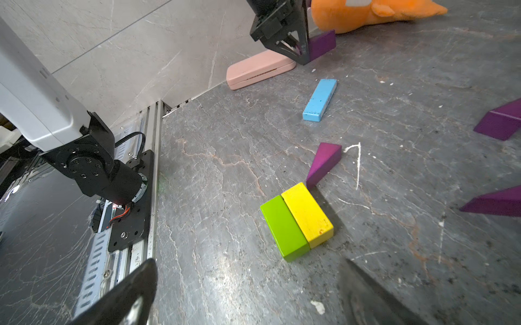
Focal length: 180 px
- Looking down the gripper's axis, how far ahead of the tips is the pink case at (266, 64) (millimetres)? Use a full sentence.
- Along the tool axis, the pink case at (266, 64) sits beyond the tool tip by 389 millimetres.
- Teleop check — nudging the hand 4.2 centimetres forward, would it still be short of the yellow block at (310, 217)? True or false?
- true
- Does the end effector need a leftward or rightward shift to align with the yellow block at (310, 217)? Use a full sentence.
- The yellow block at (310, 217) is positioned to the gripper's right.
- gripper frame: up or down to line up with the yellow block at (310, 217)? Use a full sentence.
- In the tool frame, pointing straight at the yellow block at (310, 217) requires the gripper to move down.
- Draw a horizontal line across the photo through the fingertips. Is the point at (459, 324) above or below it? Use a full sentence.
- The point at (459, 324) appears below the fingertips in the photo.
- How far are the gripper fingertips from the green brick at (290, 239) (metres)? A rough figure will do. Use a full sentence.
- Right now, the green brick at (290, 239) is 0.10 metres from the gripper tips.
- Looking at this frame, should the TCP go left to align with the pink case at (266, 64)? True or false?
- false
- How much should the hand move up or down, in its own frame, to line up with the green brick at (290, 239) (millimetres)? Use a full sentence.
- In the gripper frame, the vertical correction needed to align with the green brick at (290, 239) is 63 millimetres down.
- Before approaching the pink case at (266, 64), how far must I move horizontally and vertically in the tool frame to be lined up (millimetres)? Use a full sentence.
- To line the gripper up with the pink case at (266, 64) in its own frame, it should move 31 millimetres right and 89 millimetres up.
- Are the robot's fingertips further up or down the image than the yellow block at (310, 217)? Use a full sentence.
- In the image, the robot's fingertips appear further down.
